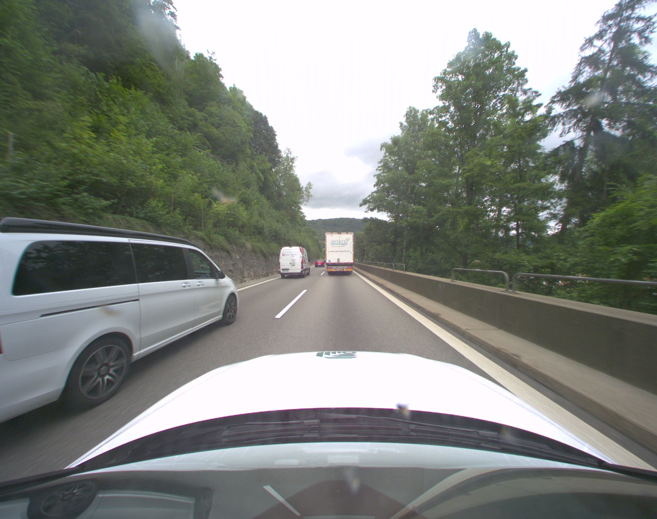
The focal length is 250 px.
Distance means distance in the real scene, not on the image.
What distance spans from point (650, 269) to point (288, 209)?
63019 millimetres

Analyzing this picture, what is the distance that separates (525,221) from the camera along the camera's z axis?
39.6ft

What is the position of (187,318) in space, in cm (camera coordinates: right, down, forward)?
(-248, 101, 418)

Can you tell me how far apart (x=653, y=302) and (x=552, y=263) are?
14.3 ft

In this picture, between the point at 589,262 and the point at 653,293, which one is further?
the point at 589,262

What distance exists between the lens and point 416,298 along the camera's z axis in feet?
27.0

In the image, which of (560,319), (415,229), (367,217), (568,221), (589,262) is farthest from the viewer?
(367,217)

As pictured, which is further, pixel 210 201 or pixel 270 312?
pixel 210 201

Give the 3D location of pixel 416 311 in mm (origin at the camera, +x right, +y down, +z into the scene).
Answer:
(2349, 1501, 6967)

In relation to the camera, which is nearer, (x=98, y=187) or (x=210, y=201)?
(x=98, y=187)

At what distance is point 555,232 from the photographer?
43.6 ft

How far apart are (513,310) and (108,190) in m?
11.6

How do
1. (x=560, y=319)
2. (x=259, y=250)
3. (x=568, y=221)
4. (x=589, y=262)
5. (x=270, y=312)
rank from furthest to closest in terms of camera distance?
1. (x=259, y=250)
2. (x=568, y=221)
3. (x=589, y=262)
4. (x=270, y=312)
5. (x=560, y=319)

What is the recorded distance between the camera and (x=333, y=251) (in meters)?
21.6

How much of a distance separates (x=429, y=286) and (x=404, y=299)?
1011 millimetres

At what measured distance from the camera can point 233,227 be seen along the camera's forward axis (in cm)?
1752

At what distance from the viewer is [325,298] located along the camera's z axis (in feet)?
31.6

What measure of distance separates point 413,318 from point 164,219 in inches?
380

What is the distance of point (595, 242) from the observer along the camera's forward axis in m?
8.09

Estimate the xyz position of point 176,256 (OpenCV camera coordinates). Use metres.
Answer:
(-2.65, -0.02, 4.17)

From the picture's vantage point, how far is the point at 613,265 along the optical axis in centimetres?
846

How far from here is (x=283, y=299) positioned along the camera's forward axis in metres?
9.35

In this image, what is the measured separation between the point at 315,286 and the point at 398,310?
6.99m
